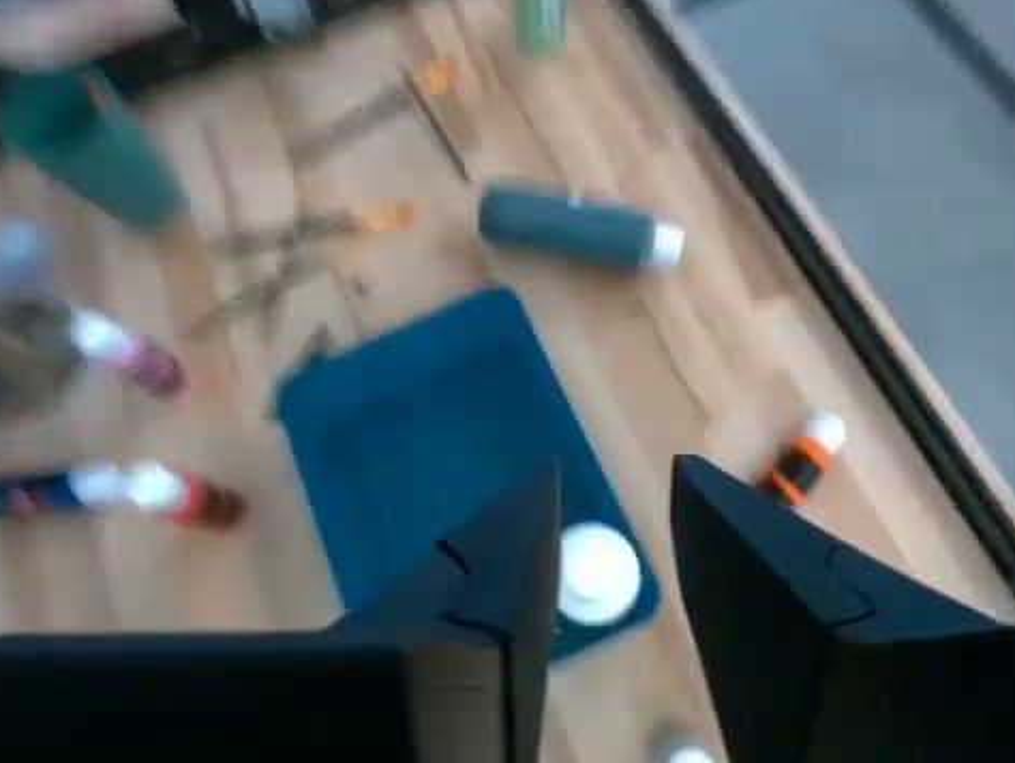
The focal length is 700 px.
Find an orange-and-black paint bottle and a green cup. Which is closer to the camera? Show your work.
Orange-and-black paint bottle: at (804, 461), depth: about 48.4 cm
Green cup: at (65, 123), depth: about 55.9 cm
Depths: 48.4 < 55.9
Answer: orange-and-black paint bottle
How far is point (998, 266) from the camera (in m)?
1.522
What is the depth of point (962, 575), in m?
0.481
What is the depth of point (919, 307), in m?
1.495
